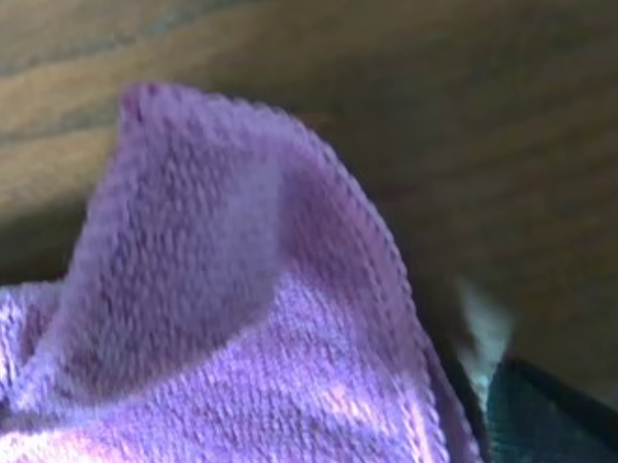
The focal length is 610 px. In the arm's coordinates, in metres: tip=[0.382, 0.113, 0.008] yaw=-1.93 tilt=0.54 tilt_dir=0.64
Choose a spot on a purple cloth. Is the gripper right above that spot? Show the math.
Purple cloth: pixel (215, 385)
Spot straight below the gripper: (270, 365)
Error right in the picture ≈ -0.011 m
Error up in the picture ≈ -0.006 m
Picture right, in the arm's axes = (cos(yaw), sin(yaw)) = (cos(-1.93), sin(-1.93)) = (-0.352, -0.936)
Picture up, in the arm's axes = (-sin(yaw), cos(yaw)) = (0.936, -0.352)
Move = error right × picture right + error up × picture up = -0.011 × (-0.352, -0.936) + (-0.006) × (0.936, -0.352) = (-0.002, 0.012) m
Target = tip + move = (0.382, 0.113) + (-0.002, 0.012) = (0.380, 0.125) m
Distance to move = √((-0.002)² + 0.012²) = 0.012 m
Lined up (within 0.02 m)? 0.012 < 0.02, so yes
